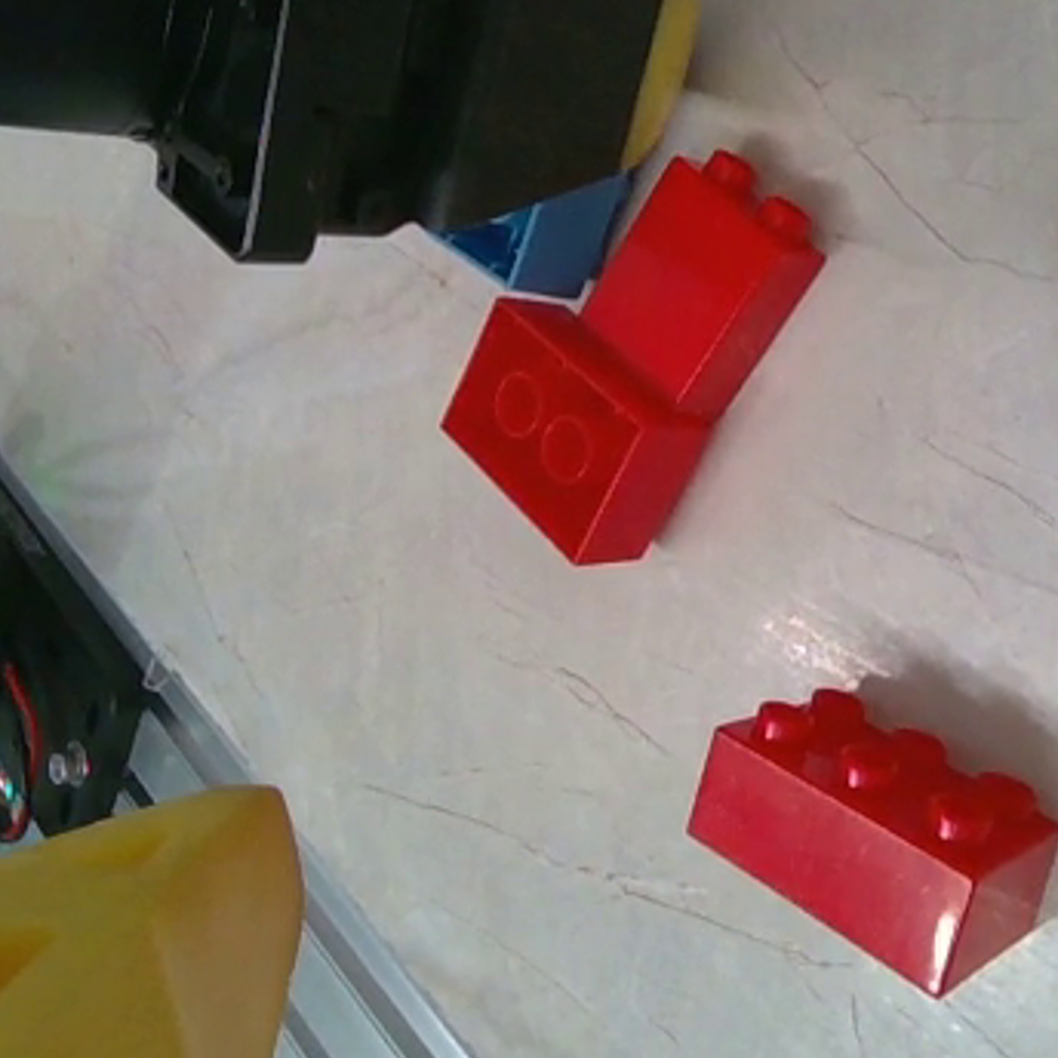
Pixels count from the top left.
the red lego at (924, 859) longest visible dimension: 55 millimetres.
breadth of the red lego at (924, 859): 34 millimetres.
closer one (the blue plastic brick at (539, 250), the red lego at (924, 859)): The red lego.
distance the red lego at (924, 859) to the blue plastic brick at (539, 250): 133 millimetres.
